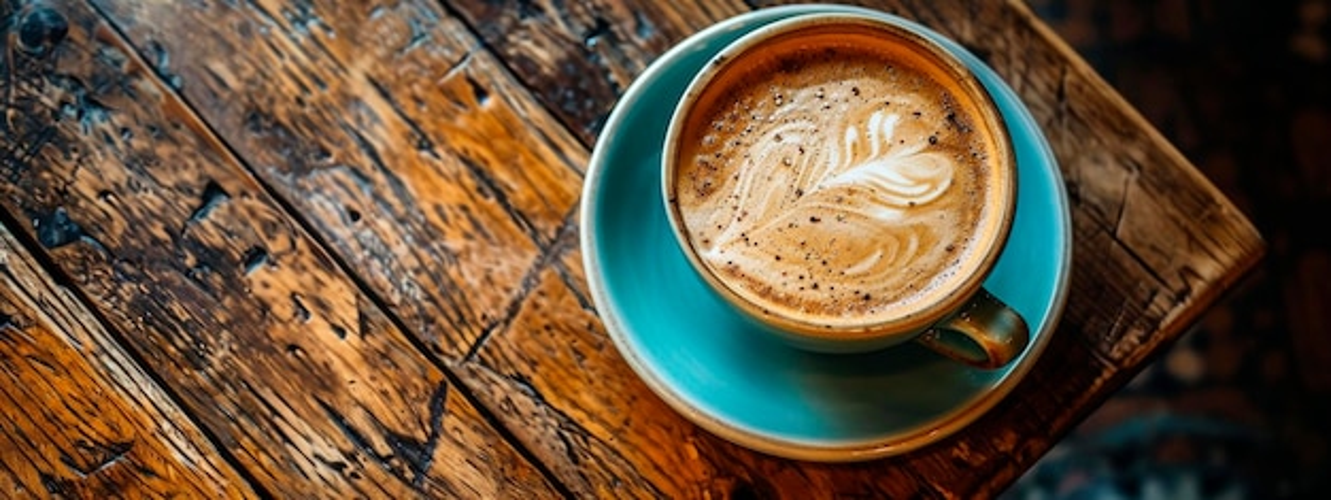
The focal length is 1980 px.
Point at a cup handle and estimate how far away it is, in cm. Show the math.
Pixel: (979, 332)
Edges: (915, 339), (1030, 330)
Apparent size = √((1030 − 915)² + (339 − 330)²) = 115 px
Real size ≈ 3.2 cm
Distance = focal length × real size ÷ apparent size = 1980 × 3.2 ÷ 115 = 55.1 cm
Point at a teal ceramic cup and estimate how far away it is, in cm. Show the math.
Pixel: (849, 188)
Edges: (704, 69), (1028, 341)
Apparent size = √((1028 − 704)² + (341 − 69)²) = 423 px
Real size ≈ 12.0 cm
Distance = focal length × real size ÷ apparent size = 1980 × 12.0 ÷ 423 = 56.2 cm
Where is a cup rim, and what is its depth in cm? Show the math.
Pixel: (849, 328)
Edges: (721, 52), (959, 307)
Apparent size = √((959 − 721)² + (307 − 52)²) = 349 px
Real size ≈ 9.6 cm
Distance = focal length × real size ÷ apparent size = 1980 × 9.6 ÷ 349 = 54.5 cm
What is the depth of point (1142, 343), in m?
0.606
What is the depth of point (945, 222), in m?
0.560
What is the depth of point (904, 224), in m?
0.559
